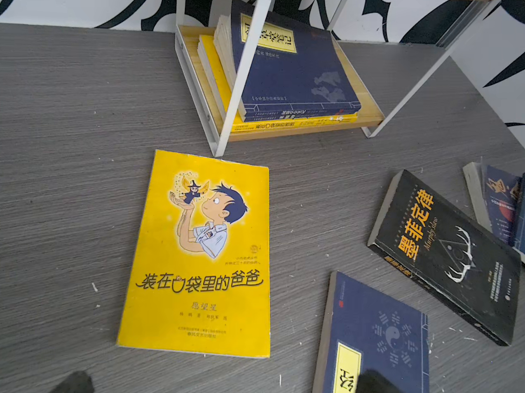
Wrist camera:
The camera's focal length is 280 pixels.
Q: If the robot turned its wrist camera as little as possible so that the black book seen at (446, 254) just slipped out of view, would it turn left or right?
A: Left
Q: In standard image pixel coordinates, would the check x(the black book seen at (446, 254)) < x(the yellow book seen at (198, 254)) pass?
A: No
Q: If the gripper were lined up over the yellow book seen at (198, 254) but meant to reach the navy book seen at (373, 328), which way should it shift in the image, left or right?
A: Right
